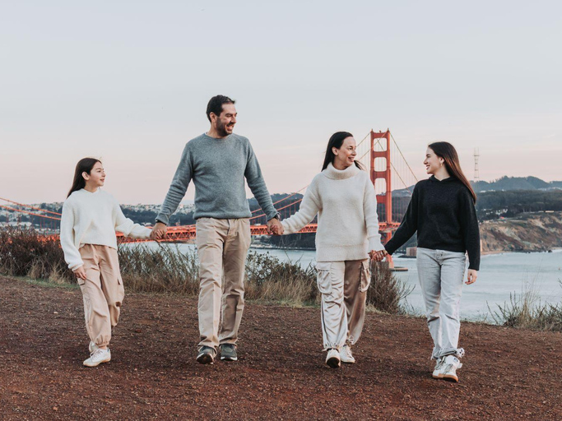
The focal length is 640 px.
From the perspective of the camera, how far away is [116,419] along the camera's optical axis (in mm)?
2708

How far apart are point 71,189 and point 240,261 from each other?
1.03 m

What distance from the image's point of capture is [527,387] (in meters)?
3.39

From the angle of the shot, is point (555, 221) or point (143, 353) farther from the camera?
point (555, 221)

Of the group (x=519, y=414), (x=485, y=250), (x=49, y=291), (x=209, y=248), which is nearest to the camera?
(x=519, y=414)

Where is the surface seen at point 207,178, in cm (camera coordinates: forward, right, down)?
(359, -41, -18)

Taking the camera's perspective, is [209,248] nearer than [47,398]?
No

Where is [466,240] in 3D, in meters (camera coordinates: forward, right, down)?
(3.39, 0.98, 0.16)

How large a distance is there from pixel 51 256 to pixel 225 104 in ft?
20.3

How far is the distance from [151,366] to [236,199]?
1031mm

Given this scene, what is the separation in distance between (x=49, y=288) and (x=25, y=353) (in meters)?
3.34

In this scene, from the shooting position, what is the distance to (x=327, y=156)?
366cm

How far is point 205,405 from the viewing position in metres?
2.84

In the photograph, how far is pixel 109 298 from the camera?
11.9 feet

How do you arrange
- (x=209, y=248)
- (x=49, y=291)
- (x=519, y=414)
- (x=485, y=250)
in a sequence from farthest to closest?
(x=485, y=250), (x=49, y=291), (x=209, y=248), (x=519, y=414)

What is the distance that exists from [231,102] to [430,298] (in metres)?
1.54

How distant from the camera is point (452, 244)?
3408mm

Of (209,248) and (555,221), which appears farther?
(555,221)

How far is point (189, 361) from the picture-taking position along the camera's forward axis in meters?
3.65

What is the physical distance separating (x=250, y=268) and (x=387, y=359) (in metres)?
4.01

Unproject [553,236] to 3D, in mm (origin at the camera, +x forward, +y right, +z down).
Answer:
(45614, 19401, 1846)

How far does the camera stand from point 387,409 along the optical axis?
287cm

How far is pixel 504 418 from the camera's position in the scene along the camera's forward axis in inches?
112
